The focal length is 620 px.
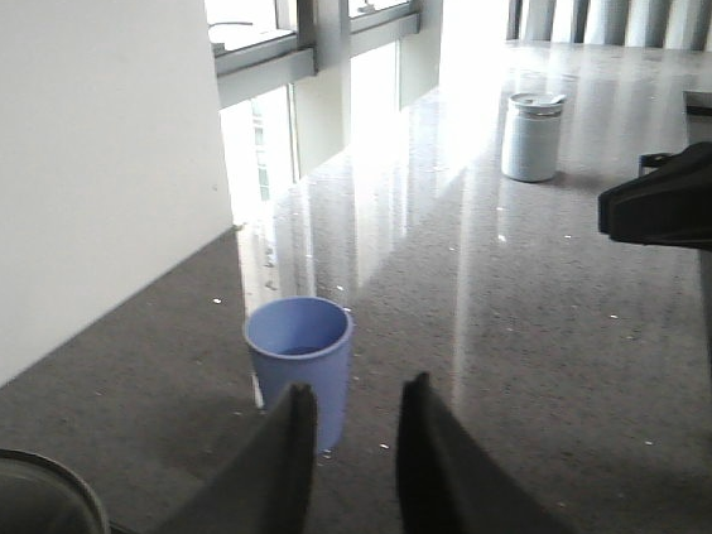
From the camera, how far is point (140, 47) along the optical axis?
2.067ft

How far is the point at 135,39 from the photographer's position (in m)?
0.621

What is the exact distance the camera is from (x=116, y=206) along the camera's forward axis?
2.115ft

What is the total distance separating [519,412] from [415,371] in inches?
3.88

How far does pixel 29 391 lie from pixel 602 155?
0.933 m

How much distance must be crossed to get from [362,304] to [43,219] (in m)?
0.321

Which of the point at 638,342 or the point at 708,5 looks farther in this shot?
the point at 708,5

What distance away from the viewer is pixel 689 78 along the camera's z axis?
1580 mm

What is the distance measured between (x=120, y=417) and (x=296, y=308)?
0.173 metres

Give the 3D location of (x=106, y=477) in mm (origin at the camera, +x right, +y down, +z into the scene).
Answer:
(-183, 155, 465)

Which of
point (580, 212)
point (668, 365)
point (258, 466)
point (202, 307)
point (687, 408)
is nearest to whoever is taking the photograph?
point (258, 466)

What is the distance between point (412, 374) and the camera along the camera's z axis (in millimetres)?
569

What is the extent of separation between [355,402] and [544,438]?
15.6cm

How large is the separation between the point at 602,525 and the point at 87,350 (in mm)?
465

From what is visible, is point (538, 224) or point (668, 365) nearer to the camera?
point (668, 365)

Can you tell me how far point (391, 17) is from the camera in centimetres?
210.1

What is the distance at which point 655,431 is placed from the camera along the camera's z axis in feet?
1.640

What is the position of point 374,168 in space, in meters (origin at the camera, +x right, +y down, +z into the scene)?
(0.031, -0.166, 1.035)

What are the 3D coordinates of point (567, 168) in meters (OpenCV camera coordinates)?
(0.348, -0.162, 1.017)

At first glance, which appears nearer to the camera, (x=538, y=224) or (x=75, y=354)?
(x=75, y=354)

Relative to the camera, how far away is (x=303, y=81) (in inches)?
65.46

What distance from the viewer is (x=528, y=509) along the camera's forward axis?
0.072m

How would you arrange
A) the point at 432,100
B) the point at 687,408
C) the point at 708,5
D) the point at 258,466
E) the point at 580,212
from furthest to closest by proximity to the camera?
the point at 708,5, the point at 432,100, the point at 580,212, the point at 687,408, the point at 258,466
